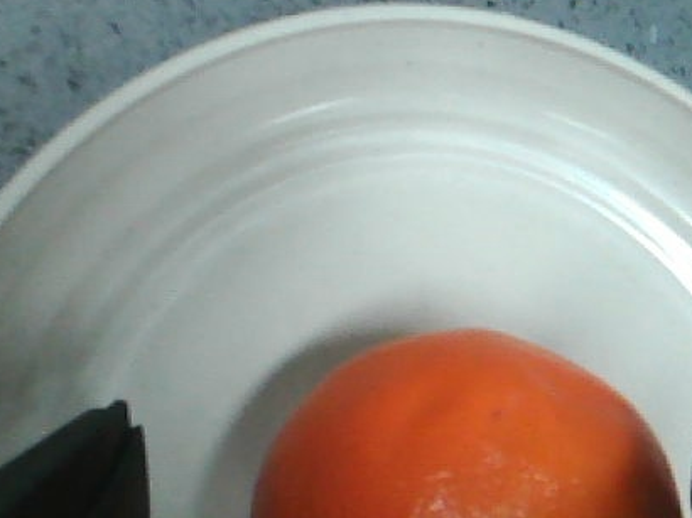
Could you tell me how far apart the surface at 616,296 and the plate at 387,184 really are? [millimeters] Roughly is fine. about 58 millimeters
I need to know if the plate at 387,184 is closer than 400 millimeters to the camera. yes
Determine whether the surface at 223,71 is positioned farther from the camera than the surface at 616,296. no
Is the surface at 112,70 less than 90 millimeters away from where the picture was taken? no
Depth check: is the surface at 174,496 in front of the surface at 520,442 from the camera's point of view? no
